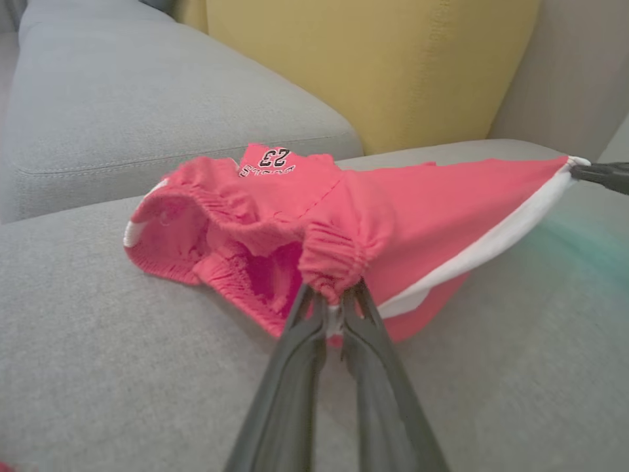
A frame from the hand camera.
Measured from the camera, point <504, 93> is 673 mm away.
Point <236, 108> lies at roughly 535 mm from the camera.
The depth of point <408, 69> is 552 mm.
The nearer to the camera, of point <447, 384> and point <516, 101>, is point <447, 384>.
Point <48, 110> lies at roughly 467 mm from the camera.
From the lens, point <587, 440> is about 149 mm away.
